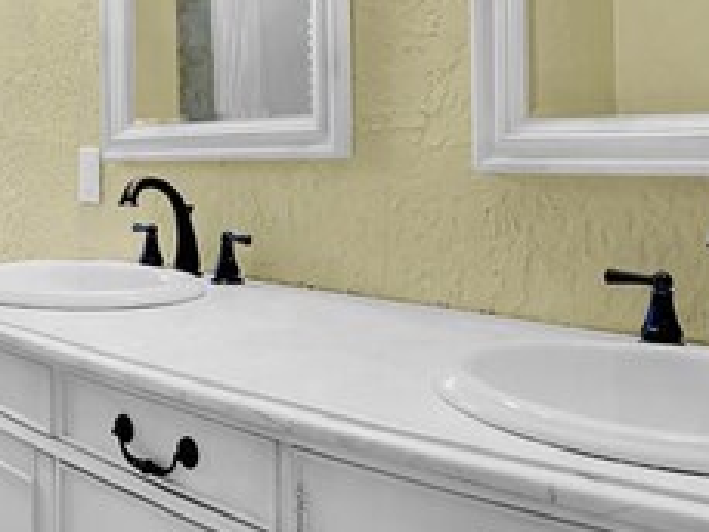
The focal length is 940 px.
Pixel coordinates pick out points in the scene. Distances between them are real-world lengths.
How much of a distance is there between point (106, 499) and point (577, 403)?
1.83ft

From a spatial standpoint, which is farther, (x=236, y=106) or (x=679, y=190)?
(x=236, y=106)

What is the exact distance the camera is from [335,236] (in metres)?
1.53

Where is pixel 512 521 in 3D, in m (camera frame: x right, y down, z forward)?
(0.12, 0.19, 0.76)

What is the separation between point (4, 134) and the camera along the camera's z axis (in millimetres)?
2204

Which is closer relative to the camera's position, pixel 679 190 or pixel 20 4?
pixel 679 190

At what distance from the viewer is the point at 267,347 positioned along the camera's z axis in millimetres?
1122

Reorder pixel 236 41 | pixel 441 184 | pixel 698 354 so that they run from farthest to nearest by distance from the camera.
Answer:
pixel 236 41, pixel 441 184, pixel 698 354

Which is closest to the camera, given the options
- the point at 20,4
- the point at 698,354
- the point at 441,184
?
the point at 698,354

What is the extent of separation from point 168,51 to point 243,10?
8.4 inches

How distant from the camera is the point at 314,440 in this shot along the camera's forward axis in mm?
852

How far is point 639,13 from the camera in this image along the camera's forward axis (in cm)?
119

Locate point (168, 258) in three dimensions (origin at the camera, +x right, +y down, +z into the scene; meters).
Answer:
(-0.37, -0.02, 1.80)

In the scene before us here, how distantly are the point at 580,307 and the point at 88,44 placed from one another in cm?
123

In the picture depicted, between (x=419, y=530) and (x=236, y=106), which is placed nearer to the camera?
(x=419, y=530)

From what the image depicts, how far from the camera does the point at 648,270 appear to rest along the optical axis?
3.94 ft

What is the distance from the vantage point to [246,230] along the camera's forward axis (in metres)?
1.67

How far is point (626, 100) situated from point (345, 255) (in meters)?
0.51

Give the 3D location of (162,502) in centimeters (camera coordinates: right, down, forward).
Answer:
(-22, 26, 105)

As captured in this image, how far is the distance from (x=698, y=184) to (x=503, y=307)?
1.02 feet

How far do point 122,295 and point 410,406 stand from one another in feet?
2.13

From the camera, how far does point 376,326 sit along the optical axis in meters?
1.26

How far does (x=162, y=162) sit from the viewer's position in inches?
70.9
